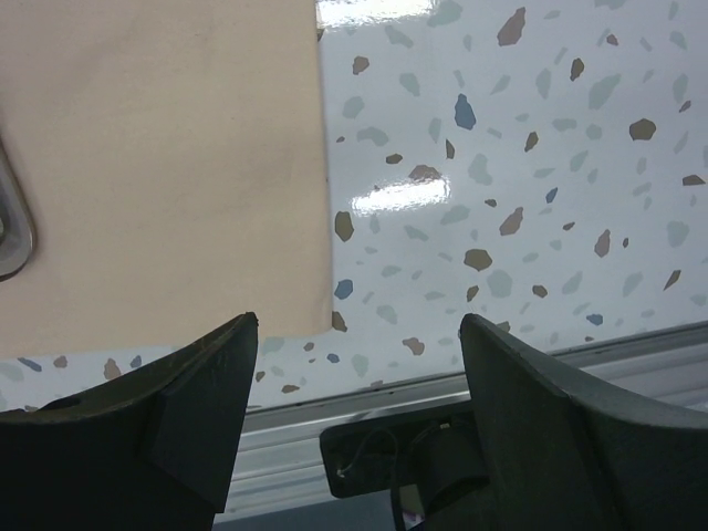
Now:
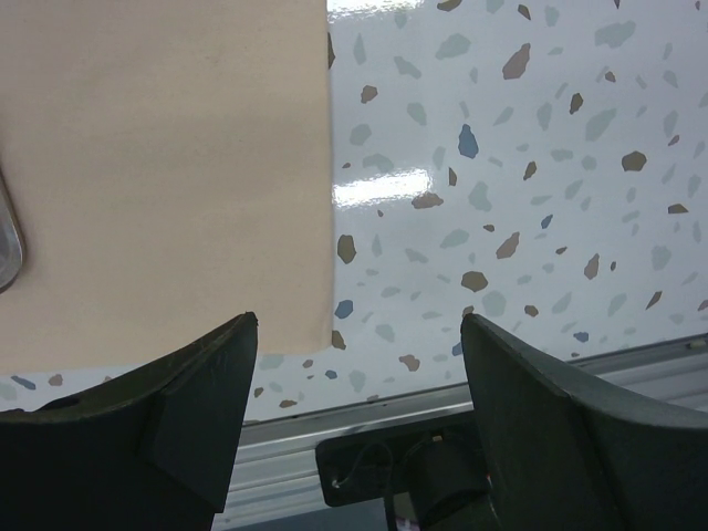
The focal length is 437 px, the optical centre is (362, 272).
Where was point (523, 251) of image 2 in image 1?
[528, 227]
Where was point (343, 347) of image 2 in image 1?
[344, 330]
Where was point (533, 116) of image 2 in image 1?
[532, 84]
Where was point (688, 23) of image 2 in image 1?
out of view
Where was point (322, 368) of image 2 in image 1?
[324, 352]
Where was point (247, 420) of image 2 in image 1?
[250, 407]
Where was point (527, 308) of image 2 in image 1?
[535, 288]
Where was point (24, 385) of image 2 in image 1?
[31, 367]
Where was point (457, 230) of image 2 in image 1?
[457, 205]
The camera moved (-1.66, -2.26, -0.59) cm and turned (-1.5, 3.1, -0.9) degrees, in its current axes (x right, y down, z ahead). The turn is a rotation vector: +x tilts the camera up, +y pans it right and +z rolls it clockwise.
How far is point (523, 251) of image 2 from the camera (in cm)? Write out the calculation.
Same point in image 1: (528, 227)
Lens distortion: small
With the camera's turn undone = (528, 227) rotated by (1.5, -3.1, 0.9) degrees = (503, 219)
Parallax in y = 219 − 251 = -32 px
Pixels from centre = 219 − 272 = -53 px
Depth = (focal length × move down − pixels from centre × move ahead) / parallax = (437 × (-2.26) − (-53) × (-0.59)) / (-32) = (-987.62 − 31.27) / (-32) = -1018.89 / (-32) = 31.8 cm
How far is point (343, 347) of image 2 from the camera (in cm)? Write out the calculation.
Same point in image 1: (344, 330)
Lens distortion: small
With the camera's turn undone = (344, 330) rotated by (1.5, -3.1, 0.9) degrees = (320, 318)
Parallax in y = 318 − 347 = -29 px
Pixels from centre = 318 − 272 = 46 px
Depth = (focal length × move down − pixels from centre × move ahead) / parallax = (437 × (-2.26) − 46 × (-0.59)) / (-29) = (-987.62 − (-27.14)) / (-29) = -960.48 / (-29) = 33.1 cm
